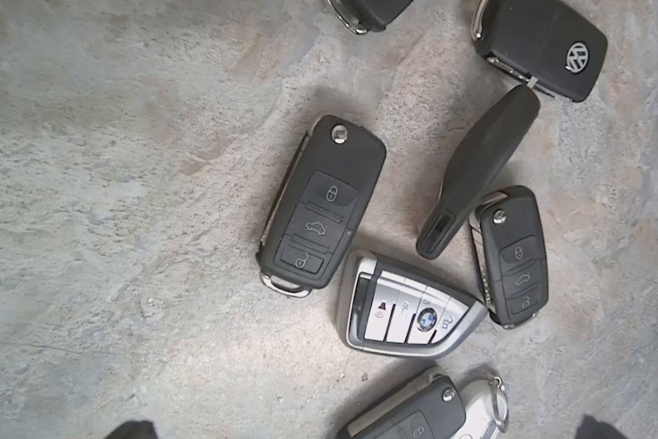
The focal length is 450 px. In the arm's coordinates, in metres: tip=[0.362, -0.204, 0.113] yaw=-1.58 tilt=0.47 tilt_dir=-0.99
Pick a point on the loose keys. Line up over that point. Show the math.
Loose keys: pixel (324, 204)
Spot straight below the gripper: (284, 276)
Gap right in the image ≈ 0.016 m
Gap up in the image ≈ 0.025 m
Image right, in the arm's axes = (cos(yaw), sin(yaw)) = (cos(-1.58), sin(-1.58)) = (-0.009, -1.000)
Image up, in the arm's axes = (-sin(yaw), cos(yaw)) = (1.000, -0.009)
Move = gap right × image right + gap up × image up = 0.016 × (-0.009, -1.000) + 0.025 × (1.000, -0.009) = (0.025, -0.016) m
New position = tip + move = (0.362, -0.204) + (0.025, -0.016) = (0.387, -0.220) m
Distance to move = √(0.025² + (-0.016)²) = 0.030 m
Lined up before moving (within 0.02 m)? 0.030 ≥ 0.02, so no
